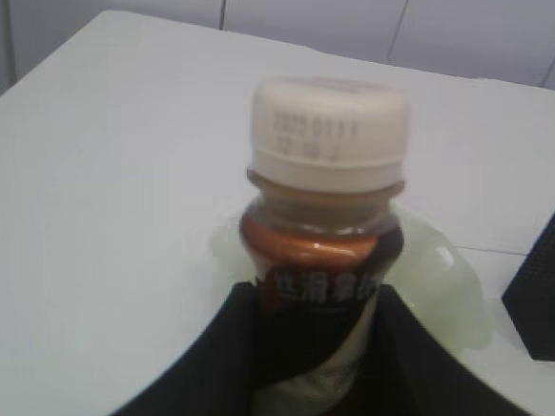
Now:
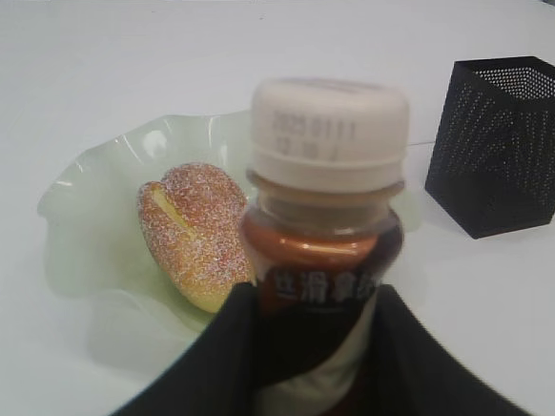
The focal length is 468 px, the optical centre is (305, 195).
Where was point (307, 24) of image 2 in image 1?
[432, 102]
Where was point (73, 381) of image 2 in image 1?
hidden
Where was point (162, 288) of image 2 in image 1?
hidden
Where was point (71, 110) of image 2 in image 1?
[228, 147]
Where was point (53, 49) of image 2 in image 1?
[219, 84]
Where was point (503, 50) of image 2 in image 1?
out of view
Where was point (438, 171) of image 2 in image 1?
[519, 291]
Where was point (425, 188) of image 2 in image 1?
[504, 300]
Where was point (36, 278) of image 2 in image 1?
[191, 290]
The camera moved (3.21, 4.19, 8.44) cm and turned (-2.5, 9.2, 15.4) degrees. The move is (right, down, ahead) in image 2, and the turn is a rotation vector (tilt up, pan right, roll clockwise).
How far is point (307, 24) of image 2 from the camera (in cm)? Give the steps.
In image 1: (432, 102)
Lens distortion: small
Without the rotation = (432, 102) rotated by (2.5, -9.2, -15.4) degrees = (325, 63)
Shift in y = 63 - 24 = 39 px
Pixels from centre = 63 - 195 = -132 px
Depth = (focal length * move down - pixels from centre * move ahead) / shift = (468 * 4.19 - (-132) * 8.44) / 39 = (1960.92 - (-1114.08)) / 39 = 3075 / 39 = 78.8 cm
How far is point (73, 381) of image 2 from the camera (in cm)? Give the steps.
In image 1: hidden, so can't triangulate
Estimated depth ≈ 23.4 cm
